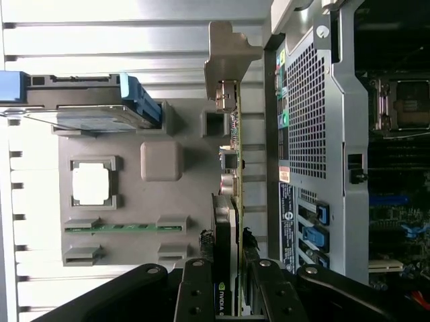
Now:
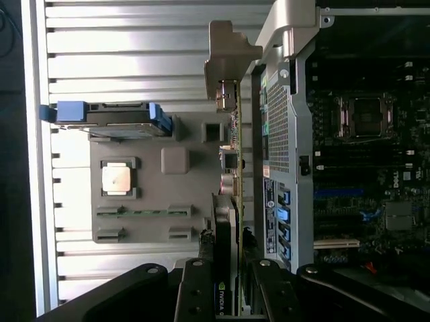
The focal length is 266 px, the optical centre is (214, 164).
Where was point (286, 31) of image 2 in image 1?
out of view
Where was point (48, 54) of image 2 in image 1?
[4, 24]
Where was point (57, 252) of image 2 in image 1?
[17, 277]
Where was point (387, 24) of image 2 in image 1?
out of view
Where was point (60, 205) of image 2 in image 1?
[22, 217]
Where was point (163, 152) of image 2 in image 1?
[144, 147]
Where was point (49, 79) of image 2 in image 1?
[6, 56]
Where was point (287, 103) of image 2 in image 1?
[324, 78]
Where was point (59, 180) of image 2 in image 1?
[20, 186]
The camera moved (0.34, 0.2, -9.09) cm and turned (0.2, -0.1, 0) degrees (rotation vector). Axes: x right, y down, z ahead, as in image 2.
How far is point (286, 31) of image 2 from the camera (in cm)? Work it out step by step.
Same point in image 1: out of view, so can't triangulate
Estimated depth ≈ 26.7 cm
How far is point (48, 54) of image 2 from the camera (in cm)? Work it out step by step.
Same point in image 1: (4, 24)
Lens distortion: small
Without the rotation = (4, 24) rotated by (-0.2, 0.1, 0) degrees = (5, 25)
Parallax in x = 5 − 48 = -43 px
Pixels from centre = 5 − 214 = -209 px
Depth = (focal length × move right − pixels from centre × move ahead) / parallax = (266 × 0.34 − (-209) × (-9.09)) / (-43) = (90.44 − 1899.81) / (-43) = -1809.37 / (-43) = 42.1 cm
